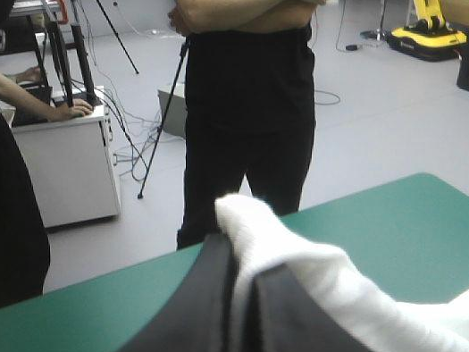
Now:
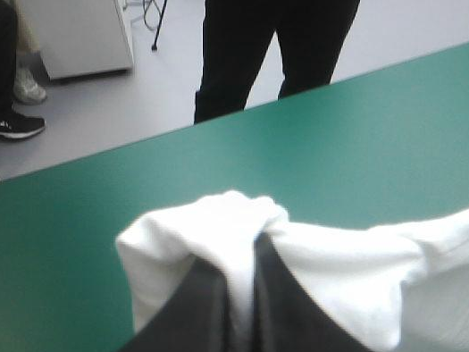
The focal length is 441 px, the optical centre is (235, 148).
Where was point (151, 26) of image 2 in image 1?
[138, 178]
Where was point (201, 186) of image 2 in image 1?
hidden
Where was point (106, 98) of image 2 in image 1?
[93, 246]
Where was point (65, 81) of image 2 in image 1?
[53, 230]
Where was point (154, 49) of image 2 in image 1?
[139, 197]
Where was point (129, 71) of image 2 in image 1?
[115, 217]
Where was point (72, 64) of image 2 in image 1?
[63, 215]
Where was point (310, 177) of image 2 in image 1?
hidden
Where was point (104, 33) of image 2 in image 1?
[95, 186]
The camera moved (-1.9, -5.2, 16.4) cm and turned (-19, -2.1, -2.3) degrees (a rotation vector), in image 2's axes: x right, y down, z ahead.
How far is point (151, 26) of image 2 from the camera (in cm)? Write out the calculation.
Same point in image 1: (138, 178)
Lens distortion: small
With the camera's turn undone = (138, 178) rotated by (19, 2.1, 2.3) degrees = (154, 26)
Parallax in x = 154 - 151 = 3 px, too small to triangulate
Depth by eye ≈ 237.3 cm
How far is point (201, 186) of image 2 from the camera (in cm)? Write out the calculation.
Same point in image 1: hidden, so can't triangulate
Depth by eye ≈ 67.9 cm
